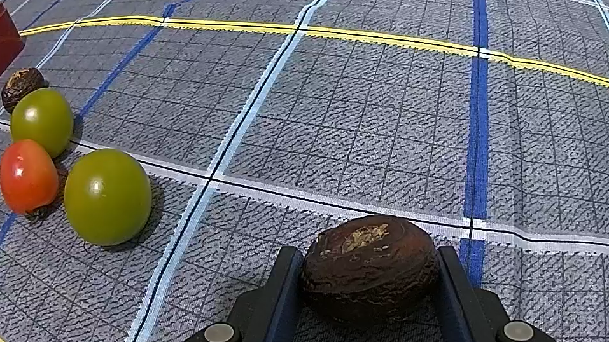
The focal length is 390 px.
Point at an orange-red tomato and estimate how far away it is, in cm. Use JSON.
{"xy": [30, 182], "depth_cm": 12.5}
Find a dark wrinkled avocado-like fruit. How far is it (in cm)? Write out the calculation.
Location: (369, 267)
Edge pixels: (303, 292), (435, 248)
Apparent span = sqrt((435 - 303)^2 + (292 - 248)^2) = 139 px
Physical span: about 3.9 cm
Distance from the camera = focal length * physical span / apparent span = 390 * 3.9 / 139 = 10.9 cm
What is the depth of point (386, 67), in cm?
19.6
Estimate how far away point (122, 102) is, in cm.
18.6
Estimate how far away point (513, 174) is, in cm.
15.2
